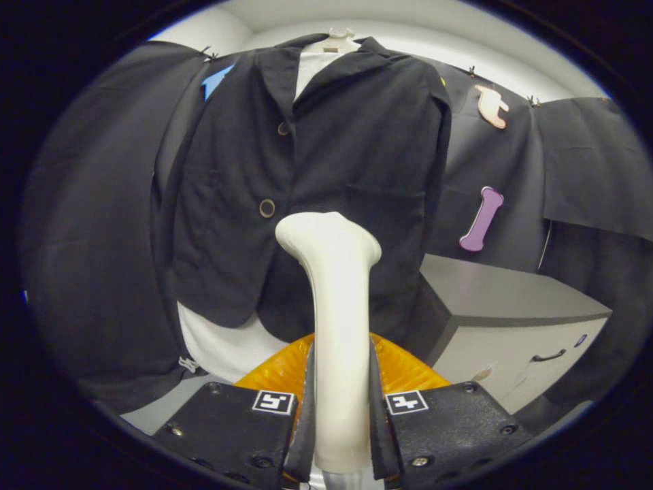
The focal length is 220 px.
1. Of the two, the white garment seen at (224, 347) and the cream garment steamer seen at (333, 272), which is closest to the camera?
Closer: the cream garment steamer
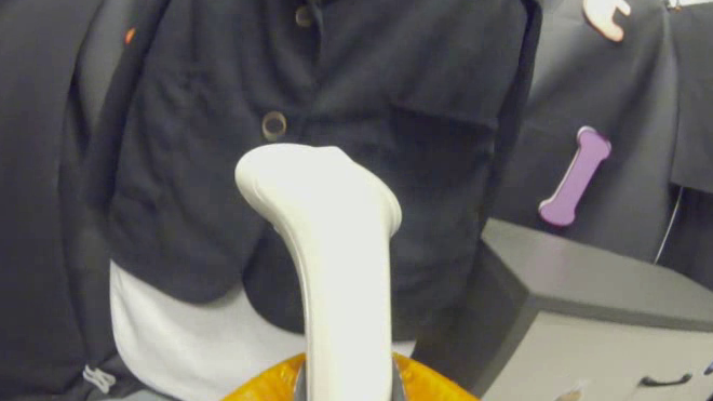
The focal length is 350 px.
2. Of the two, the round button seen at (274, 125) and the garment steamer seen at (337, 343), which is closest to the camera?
Closer: the garment steamer
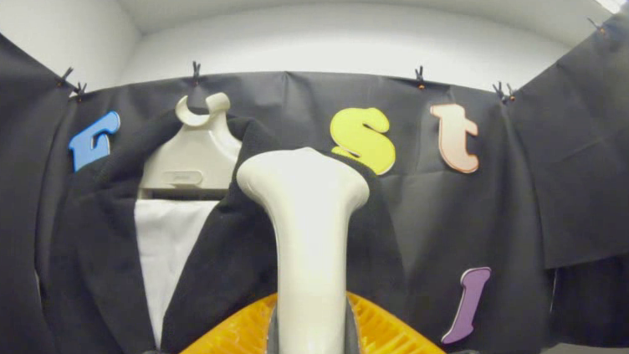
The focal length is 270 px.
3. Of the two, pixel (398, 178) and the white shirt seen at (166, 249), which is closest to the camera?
Closer: the white shirt seen at (166, 249)
